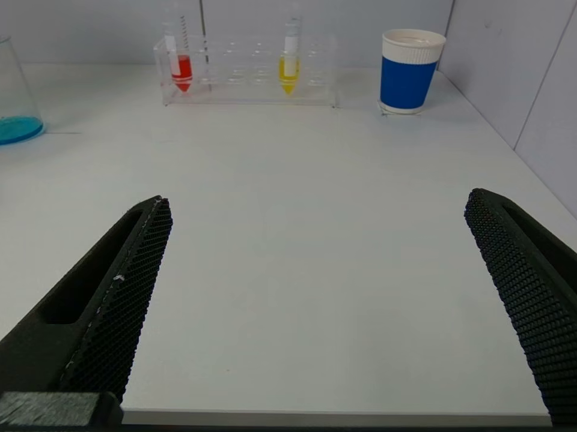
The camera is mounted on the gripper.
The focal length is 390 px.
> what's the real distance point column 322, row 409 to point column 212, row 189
0.229 metres.
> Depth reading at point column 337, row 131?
0.476 metres.
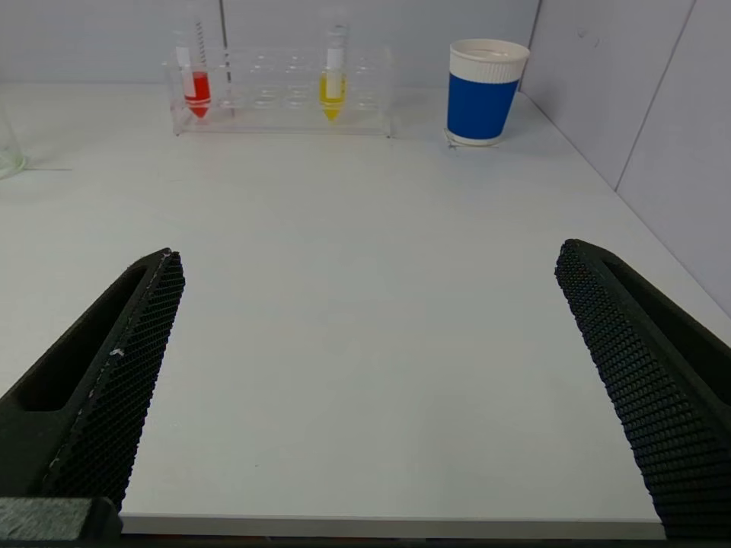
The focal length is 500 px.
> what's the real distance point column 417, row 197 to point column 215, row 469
0.291 metres.
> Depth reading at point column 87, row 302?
0.308 metres.
